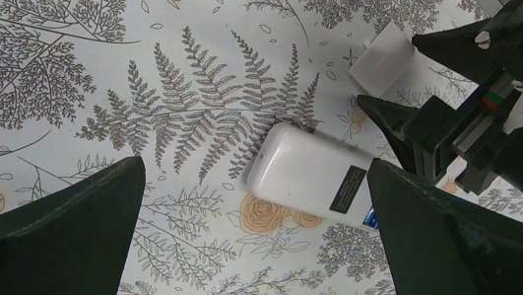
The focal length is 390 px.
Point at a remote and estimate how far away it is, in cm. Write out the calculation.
Position in the image: (312, 176)
Edge pixels: (308, 213), (331, 137)
Span in the image = √((331 − 308)² + (213 − 137)²) = 79 px
Physical span ≈ 5.7 cm
Distance from the camera = focal length × physical span / span in the image = 390 × 5.7 / 79 = 28.1 cm
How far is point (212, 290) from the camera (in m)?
0.288
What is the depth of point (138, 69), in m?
0.225
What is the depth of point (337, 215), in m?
0.288
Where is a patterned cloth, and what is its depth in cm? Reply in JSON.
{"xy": [101, 30], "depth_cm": 21.2}
